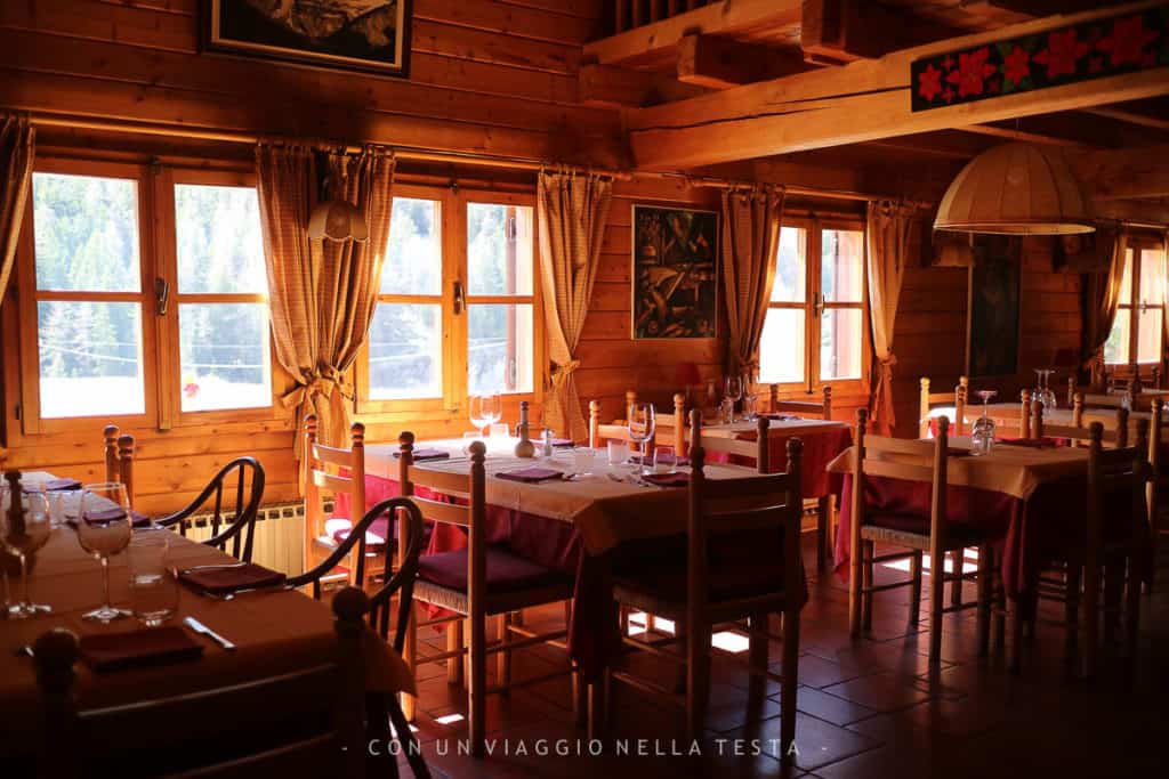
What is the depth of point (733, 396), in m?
6.18
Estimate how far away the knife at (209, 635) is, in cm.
191.4
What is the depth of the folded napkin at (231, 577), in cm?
226.8
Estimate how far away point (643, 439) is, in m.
3.83
